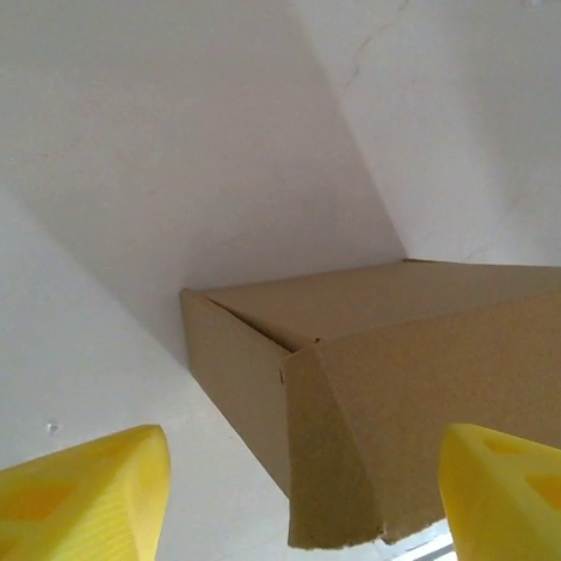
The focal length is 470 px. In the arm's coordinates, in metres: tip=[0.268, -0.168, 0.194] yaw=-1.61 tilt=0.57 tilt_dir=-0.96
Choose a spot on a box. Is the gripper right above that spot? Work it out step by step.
Box: at (338, 373)
Where the gripper would land: (152, 307)
Error right in the picture ~ 0.021 m
Error up in the picture ~ 0.007 m, ignoring height (the point only appears below the landing spot because of the viewpoint)
Picture right, in the arm's axes = (cos(yaw), sin(yaw)) = (cos(-1.61), sin(-1.61)) = (-0.039, -0.999)
Picture up, in the arm's axes = (-sin(yaw), cos(yaw)) = (0.999, -0.039)
Move = error right * picture right + error up * picture up = 0.021 * (-0.039, -0.999) + 0.007 * (0.999, -0.039) = (0.006, -0.021) m
Goal = tip + move = (0.268, -0.168) + (0.006, -0.021) = (0.274, -0.189) m
Distance to move = sqrt(0.006**2 + (-0.021)**2) = 0.022 m
Lined up (within 0.02 m)? 0.022 >= 0.02, so no
